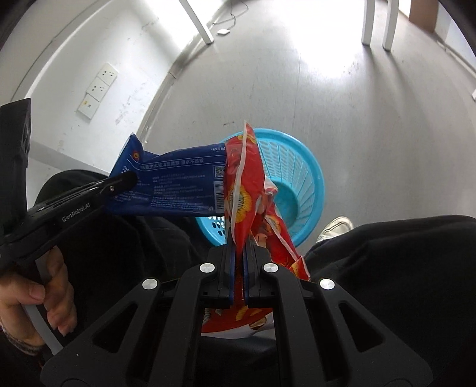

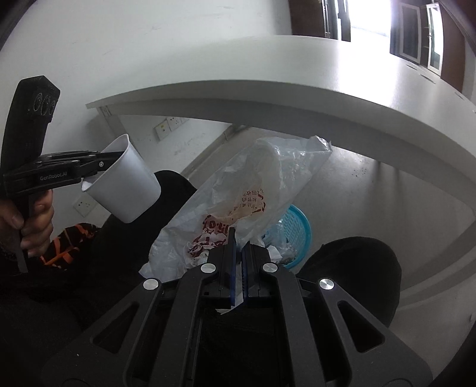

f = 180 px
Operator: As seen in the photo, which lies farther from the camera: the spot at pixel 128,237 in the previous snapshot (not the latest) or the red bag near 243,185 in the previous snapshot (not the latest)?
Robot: the spot at pixel 128,237 in the previous snapshot (not the latest)
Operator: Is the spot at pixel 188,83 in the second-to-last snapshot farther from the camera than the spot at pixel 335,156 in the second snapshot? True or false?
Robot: false
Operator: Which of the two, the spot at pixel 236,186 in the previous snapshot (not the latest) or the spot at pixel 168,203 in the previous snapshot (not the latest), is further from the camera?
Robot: the spot at pixel 168,203 in the previous snapshot (not the latest)
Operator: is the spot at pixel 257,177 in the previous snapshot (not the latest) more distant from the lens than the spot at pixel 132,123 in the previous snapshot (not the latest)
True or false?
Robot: false
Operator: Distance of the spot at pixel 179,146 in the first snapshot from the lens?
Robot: 0.74 m
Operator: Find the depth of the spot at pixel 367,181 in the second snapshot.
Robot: 0.89 m
